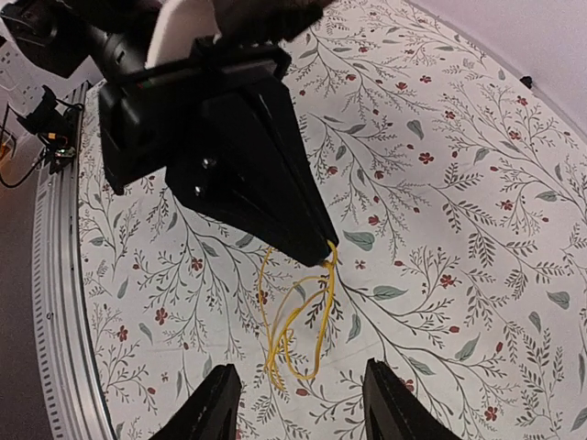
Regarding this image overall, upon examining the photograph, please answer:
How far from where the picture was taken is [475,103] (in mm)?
352

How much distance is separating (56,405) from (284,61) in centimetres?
49.1

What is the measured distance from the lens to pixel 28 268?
0.407 m

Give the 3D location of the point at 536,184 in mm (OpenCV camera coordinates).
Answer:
(280, -38, 286)

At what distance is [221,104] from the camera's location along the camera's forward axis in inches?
4.27

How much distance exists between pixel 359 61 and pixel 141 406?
0.544 meters

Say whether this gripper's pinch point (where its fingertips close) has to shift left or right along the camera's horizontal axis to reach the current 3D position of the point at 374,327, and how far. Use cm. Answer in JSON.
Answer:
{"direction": "right", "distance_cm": 7.2}

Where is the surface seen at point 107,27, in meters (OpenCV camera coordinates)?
(-0.098, -0.100, 0.123)

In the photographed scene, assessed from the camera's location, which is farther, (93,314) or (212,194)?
(93,314)

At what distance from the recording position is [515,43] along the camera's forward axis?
1.156 ft

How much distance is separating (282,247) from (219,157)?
47 mm

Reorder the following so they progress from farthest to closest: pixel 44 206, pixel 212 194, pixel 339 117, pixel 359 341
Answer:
pixel 44 206
pixel 339 117
pixel 359 341
pixel 212 194

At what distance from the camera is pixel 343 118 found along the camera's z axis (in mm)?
383

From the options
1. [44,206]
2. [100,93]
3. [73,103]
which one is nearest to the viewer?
[100,93]

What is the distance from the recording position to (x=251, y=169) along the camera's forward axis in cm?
11.4

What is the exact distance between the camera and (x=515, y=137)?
317 mm

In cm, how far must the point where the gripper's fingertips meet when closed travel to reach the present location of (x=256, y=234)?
6.7

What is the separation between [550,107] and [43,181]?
35.86 inches

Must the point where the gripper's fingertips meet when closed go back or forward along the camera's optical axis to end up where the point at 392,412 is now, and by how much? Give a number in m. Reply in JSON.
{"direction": "back", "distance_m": 0.028}

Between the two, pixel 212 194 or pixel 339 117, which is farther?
pixel 339 117

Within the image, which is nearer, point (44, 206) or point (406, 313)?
point (406, 313)

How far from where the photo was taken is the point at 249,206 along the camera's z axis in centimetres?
14.3

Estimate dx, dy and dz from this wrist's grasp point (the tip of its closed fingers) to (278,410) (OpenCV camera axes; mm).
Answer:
(-17, 127, 160)

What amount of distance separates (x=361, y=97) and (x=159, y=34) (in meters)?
0.342

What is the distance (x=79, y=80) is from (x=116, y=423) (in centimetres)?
80.6

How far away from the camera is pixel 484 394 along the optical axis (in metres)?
0.216

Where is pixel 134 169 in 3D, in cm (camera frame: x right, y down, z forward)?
(-7.0, -2.1, 12.4)
